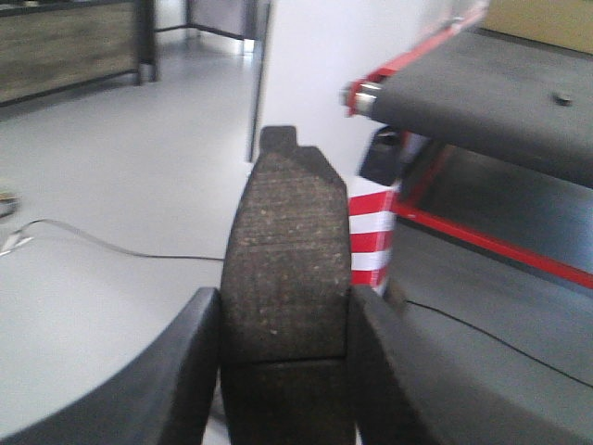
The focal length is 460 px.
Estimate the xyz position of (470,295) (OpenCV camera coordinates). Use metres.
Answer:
(0.706, 0.352, 1.747)

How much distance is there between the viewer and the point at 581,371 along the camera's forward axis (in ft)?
4.918

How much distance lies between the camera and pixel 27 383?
4.036ft

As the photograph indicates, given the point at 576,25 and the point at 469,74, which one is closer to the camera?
the point at 469,74

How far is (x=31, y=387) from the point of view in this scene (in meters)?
1.224

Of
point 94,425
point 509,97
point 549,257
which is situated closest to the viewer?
point 94,425

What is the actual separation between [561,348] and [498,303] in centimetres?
24.2

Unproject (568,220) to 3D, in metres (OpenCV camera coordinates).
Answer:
(1.370, 0.083, 2.218)

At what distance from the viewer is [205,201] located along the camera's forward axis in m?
2.064

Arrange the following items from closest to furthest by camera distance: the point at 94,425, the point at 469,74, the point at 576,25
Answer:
1. the point at 94,425
2. the point at 469,74
3. the point at 576,25

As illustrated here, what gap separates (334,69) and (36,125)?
5.596 ft

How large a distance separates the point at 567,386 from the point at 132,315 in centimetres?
139.3

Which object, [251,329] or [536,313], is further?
[536,313]

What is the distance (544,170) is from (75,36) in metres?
2.533

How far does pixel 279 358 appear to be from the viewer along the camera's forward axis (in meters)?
0.110

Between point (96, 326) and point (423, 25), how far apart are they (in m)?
1.427

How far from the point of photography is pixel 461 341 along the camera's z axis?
1.551 m

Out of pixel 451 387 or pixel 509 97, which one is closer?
pixel 451 387

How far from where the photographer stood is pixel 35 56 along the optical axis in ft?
8.024

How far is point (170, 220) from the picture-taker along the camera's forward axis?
1919mm

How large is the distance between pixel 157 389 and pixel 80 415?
12mm

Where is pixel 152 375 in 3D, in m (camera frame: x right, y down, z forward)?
(-0.022, 0.029, 0.078)

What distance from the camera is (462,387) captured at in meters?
0.074
